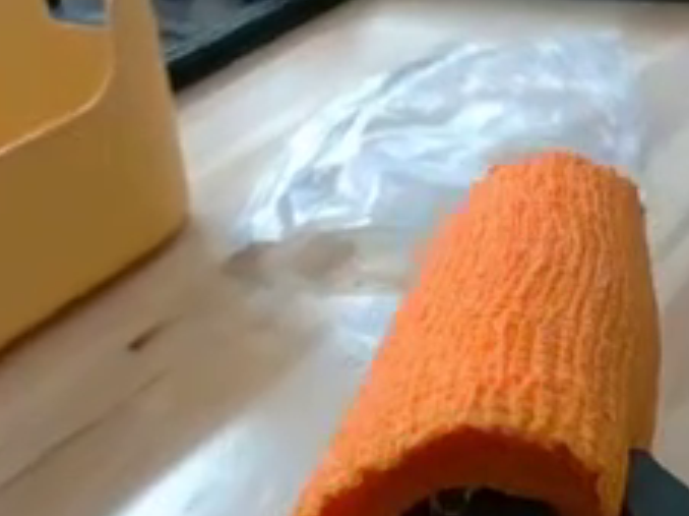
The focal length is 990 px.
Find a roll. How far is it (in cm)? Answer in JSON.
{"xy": [516, 337], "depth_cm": 10.2}
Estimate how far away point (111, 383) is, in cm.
36.3
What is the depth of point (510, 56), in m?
0.545
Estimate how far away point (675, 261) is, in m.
0.360
